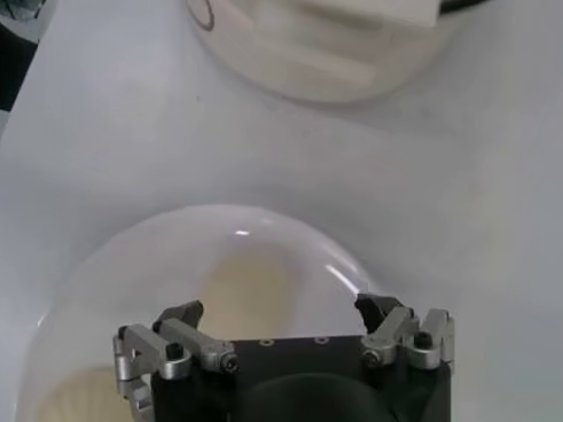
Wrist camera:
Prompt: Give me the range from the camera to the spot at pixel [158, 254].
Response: Roughly 31.3 cm.

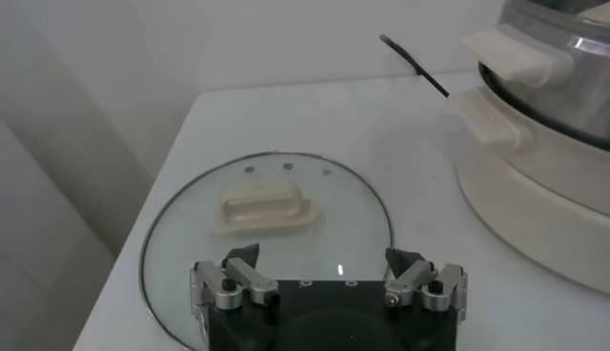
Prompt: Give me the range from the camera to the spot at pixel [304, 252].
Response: Roughly 33.9 cm.

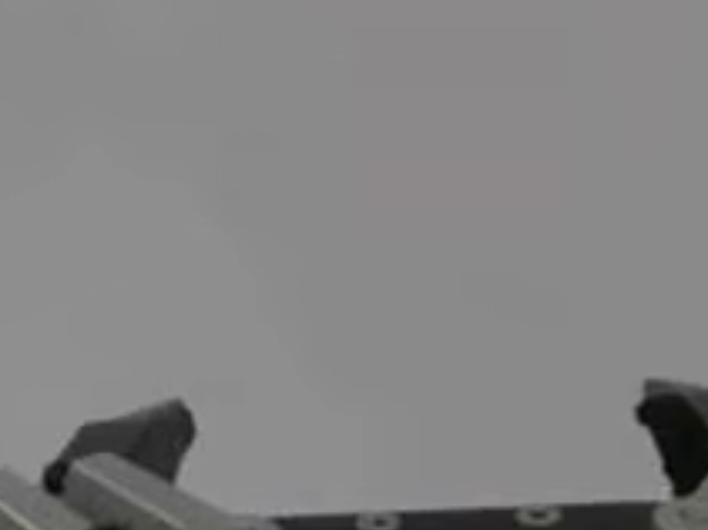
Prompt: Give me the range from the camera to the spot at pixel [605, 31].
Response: Roughly 47.4 cm.

